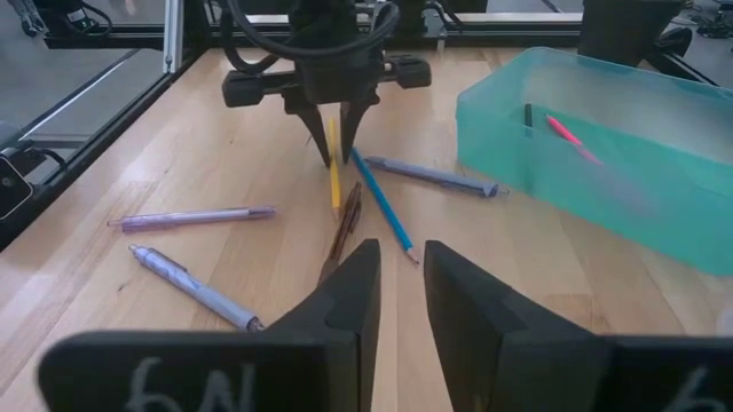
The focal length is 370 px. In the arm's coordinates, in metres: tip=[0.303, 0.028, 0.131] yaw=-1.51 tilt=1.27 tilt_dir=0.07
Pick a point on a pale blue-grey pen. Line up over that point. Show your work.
Pale blue-grey pen: at (477, 187)
Where the gripper would land: below the picture
Error right in the picture ≈ 0.088 m
Error up in the picture ≈ 0.208 m
Picture right, in the arm's axes = (cos(yaw), sin(yaw)) = (cos(-1.51), sin(-1.51)) = (0.061, -0.998)
Picture up, in the arm's axes = (-sin(yaw), cos(yaw)) = (0.998, 0.061)
Move = error right × picture right + error up × picture up = 0.088 × (0.061, -0.998) + 0.208 × (0.998, 0.061) = (0.213, -0.075) m
Target = tip + move = (0.303, 0.028) + (0.213, -0.075) = (0.516, -0.047) m
Length of the move = √(0.213² + (-0.075)²) = 0.226 m
Lined up before the move (within 0.02 m)? 0.226 ≥ 0.02, so no
